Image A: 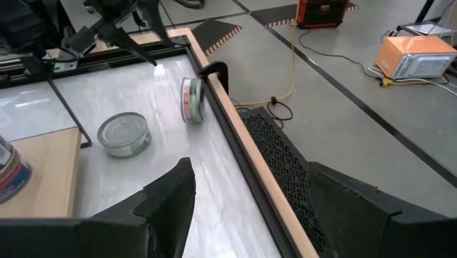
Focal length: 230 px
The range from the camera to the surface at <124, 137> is 402 millimetres.
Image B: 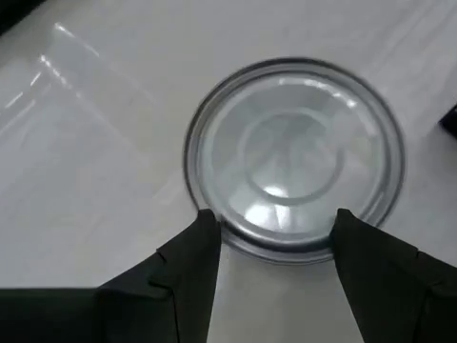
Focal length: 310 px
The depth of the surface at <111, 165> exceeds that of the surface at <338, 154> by 49 millimetres.
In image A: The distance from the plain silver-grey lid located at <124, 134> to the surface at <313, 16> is 2836 millimetres.
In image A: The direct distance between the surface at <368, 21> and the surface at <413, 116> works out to 1752 millimetres.
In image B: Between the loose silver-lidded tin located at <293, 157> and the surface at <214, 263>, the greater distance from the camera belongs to the loose silver-lidded tin located at <293, 157>.
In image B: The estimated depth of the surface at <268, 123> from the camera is 144 millimetres.
